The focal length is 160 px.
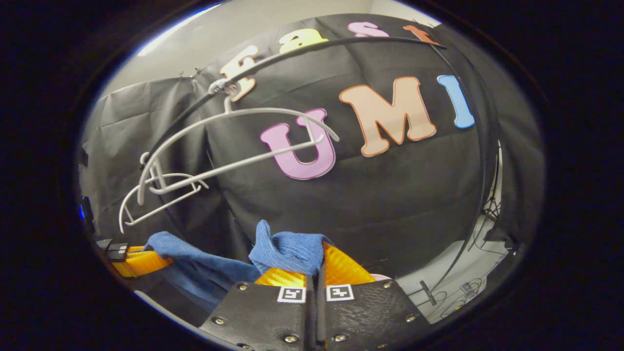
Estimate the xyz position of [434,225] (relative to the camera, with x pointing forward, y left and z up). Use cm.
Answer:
(58.2, -61.4, -26.8)

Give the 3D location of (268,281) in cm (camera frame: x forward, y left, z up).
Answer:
(7.7, 3.0, -7.6)

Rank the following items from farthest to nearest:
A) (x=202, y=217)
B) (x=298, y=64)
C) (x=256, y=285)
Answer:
(x=202, y=217) → (x=298, y=64) → (x=256, y=285)

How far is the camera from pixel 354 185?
607 millimetres

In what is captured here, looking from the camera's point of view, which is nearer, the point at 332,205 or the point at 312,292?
the point at 312,292

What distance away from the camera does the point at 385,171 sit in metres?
0.565

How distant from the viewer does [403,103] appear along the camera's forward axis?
0.453 meters

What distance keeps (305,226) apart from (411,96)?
31.16 inches

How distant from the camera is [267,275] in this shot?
0.084 m

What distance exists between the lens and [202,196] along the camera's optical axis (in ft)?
1.881

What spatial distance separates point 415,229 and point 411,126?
53.2 cm

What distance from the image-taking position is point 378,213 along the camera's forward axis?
61.7 centimetres

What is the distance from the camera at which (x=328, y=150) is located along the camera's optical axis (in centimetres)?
58.7

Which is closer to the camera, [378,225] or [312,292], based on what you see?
[312,292]

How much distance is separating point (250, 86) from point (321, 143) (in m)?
0.449

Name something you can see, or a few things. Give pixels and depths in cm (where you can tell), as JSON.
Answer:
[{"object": "blue garment", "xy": [288, 250], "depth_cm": 11.3}, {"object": "pale floor", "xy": [458, 282]}]

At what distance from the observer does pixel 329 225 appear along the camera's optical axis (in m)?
0.675

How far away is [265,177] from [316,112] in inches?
14.38
